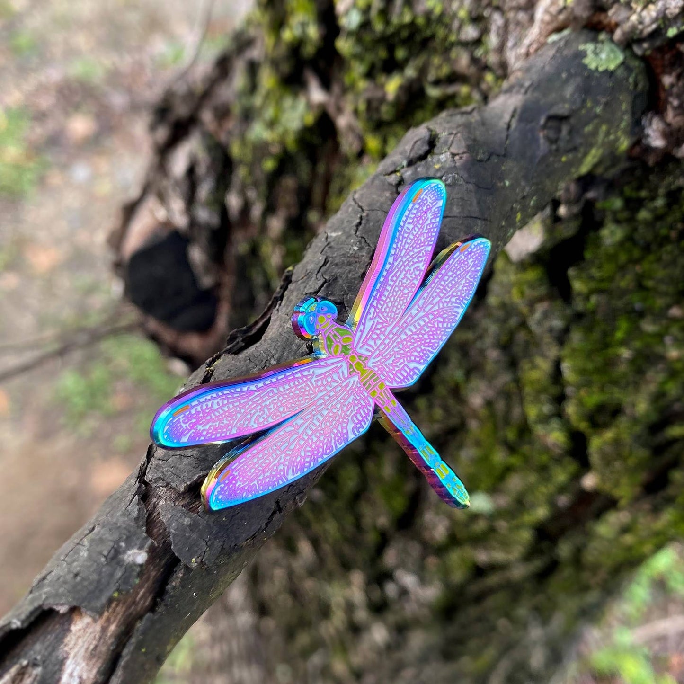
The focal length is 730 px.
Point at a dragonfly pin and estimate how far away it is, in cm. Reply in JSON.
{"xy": [342, 367], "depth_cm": 9.3}
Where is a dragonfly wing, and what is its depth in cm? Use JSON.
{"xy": [244, 404], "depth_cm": 8.3}
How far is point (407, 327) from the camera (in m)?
0.10
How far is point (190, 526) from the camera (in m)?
0.07
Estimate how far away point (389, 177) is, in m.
0.09
